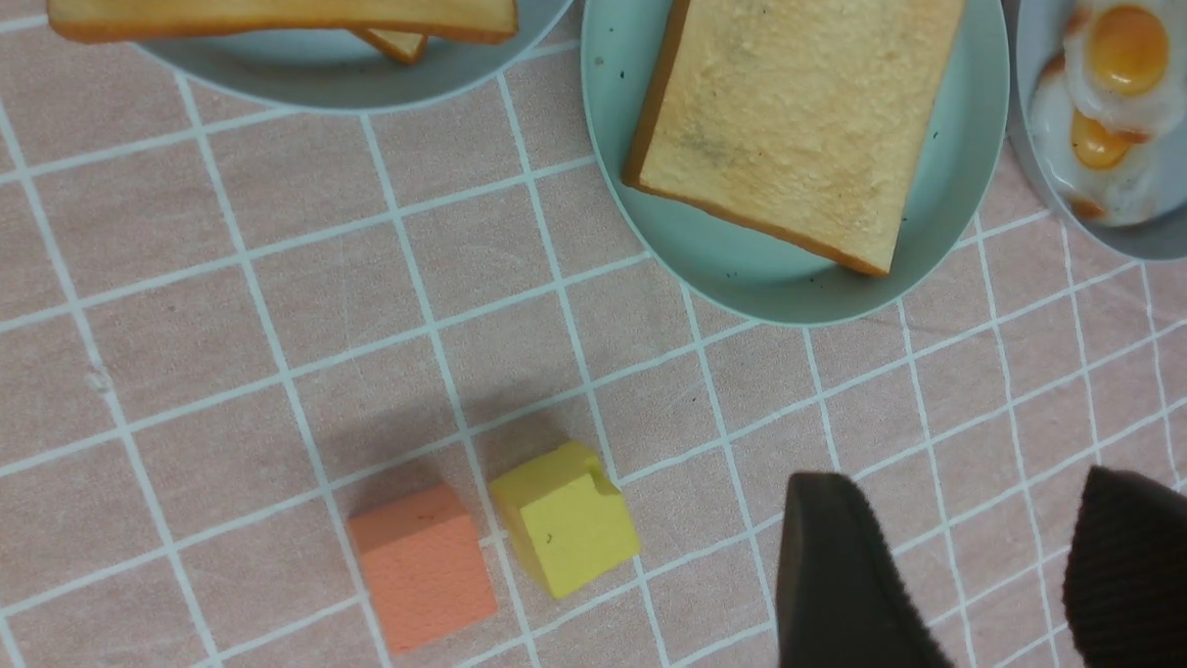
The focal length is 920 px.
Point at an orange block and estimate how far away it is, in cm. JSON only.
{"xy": [415, 536], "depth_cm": 28.6}
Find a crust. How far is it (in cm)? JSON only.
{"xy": [406, 57], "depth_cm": 29.4}
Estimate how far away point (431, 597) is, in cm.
29.1
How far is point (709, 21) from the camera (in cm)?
32.9
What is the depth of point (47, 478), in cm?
27.7
